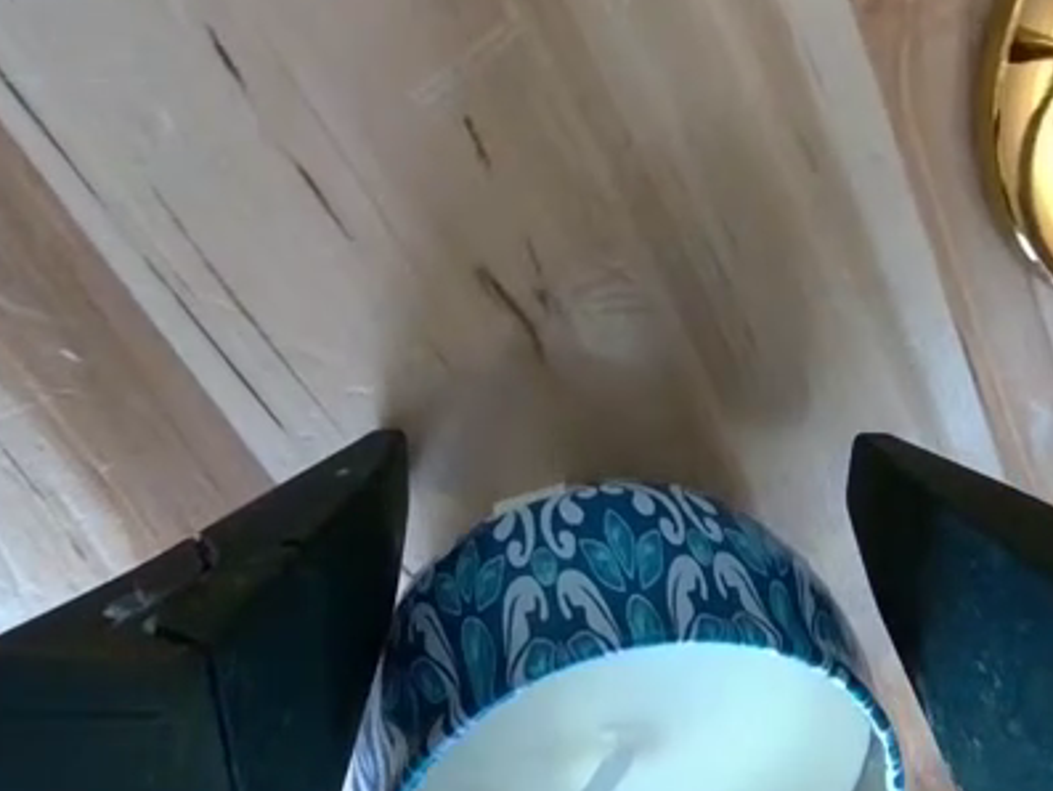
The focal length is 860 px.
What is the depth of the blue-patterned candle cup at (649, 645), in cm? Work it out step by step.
Physical size ≈ 4.9 cm
Edge pixels: (388, 645), (850, 645)
Size in the image = 850 - 388 = 462 px
Distance from the camera = focal length × physical size / size in the image = 860 × 4.9 / 462 = 9.1 cm
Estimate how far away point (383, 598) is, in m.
0.093
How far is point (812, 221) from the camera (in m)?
0.105
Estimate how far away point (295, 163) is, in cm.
9.4
